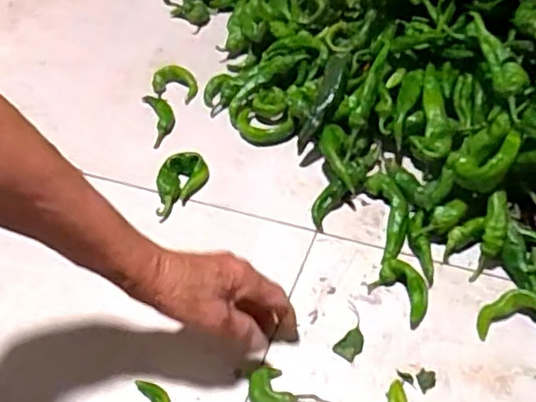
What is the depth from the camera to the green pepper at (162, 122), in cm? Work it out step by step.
Edges: (146, 95), (158, 147)
Physical size parallel to the image plane: about 6.7 cm
Size in pixels = sqrt((158 - 146)^2 + (147 - 95)^2) = 53 px
Focal length: about 620 px
Distance from the camera = focal length * physical size / size in pixels = 620 * 6.7 / 53 = 78.4 cm
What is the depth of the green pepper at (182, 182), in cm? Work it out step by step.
Edges: (156, 214), (207, 165)
Physical size parallel to the image plane: about 7.9 cm
Size in pixels = sqrt((207 - 156)^2 + (214 - 165)^2) = 71 px
Distance from the camera = focal length * physical size / size in pixels = 620 * 7.9 / 71 = 69.0 cm
